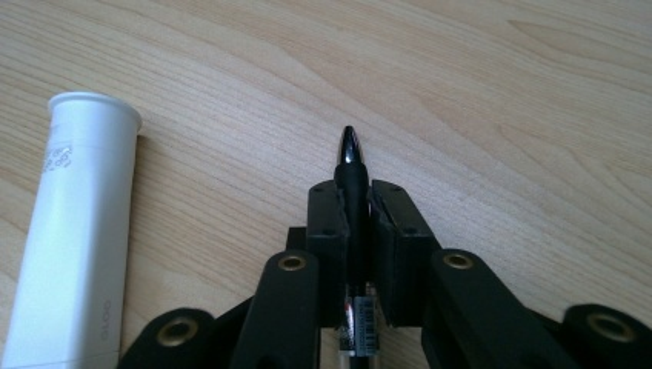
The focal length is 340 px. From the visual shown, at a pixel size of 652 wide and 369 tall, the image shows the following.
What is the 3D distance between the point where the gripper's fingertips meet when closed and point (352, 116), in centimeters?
3.7

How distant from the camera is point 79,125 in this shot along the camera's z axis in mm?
101

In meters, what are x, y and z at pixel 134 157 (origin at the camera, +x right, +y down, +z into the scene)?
(-0.071, -0.010, 0.124)

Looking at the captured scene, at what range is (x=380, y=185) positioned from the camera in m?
0.09

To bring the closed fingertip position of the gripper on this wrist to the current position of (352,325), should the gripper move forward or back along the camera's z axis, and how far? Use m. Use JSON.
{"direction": "back", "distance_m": 0.033}

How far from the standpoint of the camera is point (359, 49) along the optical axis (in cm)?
14.2

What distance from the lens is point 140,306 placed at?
4.15 inches

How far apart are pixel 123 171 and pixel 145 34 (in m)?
0.07

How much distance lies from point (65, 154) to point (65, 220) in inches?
0.79

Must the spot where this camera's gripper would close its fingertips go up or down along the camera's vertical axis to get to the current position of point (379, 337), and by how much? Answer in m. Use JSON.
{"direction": "down", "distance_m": 0.030}

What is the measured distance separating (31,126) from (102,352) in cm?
9.6

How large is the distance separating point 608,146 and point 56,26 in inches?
9.23

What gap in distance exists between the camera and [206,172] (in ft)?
0.40

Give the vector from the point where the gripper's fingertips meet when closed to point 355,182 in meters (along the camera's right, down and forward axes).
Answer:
(0.000, -0.007, -0.018)

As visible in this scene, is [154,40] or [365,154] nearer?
[365,154]

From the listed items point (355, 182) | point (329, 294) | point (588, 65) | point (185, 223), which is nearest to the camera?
point (329, 294)

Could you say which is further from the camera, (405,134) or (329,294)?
(405,134)

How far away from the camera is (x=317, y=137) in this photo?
12.7cm

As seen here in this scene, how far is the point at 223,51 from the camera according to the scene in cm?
14.2

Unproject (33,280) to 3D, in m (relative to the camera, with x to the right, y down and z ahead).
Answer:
(-0.078, 0.026, 0.088)

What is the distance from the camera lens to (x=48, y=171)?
98 mm

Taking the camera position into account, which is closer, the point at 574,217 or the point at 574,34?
the point at 574,217

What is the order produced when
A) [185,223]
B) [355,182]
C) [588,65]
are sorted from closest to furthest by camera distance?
[355,182], [185,223], [588,65]

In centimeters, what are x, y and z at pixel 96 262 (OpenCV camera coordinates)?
(-6.4, 2.2, 9.3)

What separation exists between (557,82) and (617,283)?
0.08 metres

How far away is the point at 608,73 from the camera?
0.14 meters

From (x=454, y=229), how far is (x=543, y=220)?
3.1 centimetres
